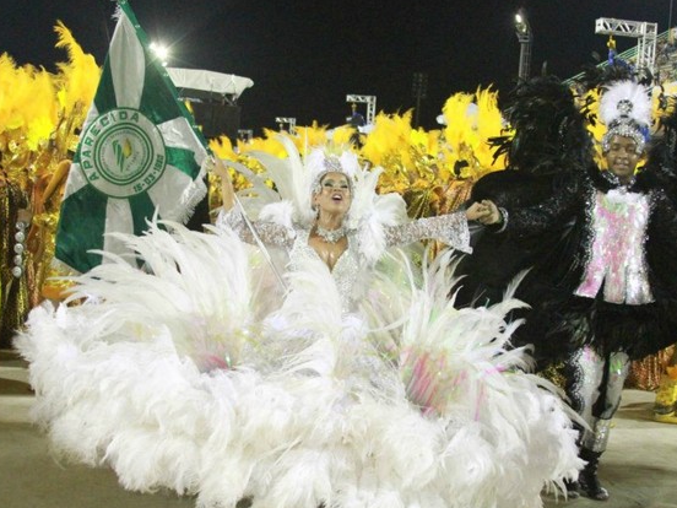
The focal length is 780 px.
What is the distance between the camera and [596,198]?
4242 millimetres

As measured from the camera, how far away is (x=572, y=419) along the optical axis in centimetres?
415

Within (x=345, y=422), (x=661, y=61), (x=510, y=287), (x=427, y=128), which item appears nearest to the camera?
(x=345, y=422)

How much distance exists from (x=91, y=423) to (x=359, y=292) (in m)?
1.41

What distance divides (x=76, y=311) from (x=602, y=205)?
2862 millimetres

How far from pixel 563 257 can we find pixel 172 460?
244 cm

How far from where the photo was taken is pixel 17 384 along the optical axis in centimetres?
612

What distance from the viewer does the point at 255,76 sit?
143 feet

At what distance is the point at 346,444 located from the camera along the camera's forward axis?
2.92 metres

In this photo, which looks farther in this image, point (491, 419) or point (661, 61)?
point (661, 61)

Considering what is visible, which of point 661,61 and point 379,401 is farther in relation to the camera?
point 661,61

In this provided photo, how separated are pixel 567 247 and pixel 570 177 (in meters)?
0.39

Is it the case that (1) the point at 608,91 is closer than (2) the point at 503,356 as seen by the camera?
No

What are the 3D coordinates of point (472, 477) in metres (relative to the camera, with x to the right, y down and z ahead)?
(0.48, 0.80, 2.79)

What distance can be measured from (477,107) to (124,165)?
650 centimetres

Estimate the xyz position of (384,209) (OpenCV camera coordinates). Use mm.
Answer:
(253, -246, 4288)

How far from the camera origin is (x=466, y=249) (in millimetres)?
4066

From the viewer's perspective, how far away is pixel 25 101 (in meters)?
8.81

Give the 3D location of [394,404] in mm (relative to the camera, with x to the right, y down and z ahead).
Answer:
(215, 578, 3001)

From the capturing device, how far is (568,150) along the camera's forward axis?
4.36 metres

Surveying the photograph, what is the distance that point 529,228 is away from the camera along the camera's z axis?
421 centimetres

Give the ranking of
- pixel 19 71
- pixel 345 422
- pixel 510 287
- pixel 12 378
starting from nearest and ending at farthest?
pixel 345 422 < pixel 510 287 < pixel 12 378 < pixel 19 71

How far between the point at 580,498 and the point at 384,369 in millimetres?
1469
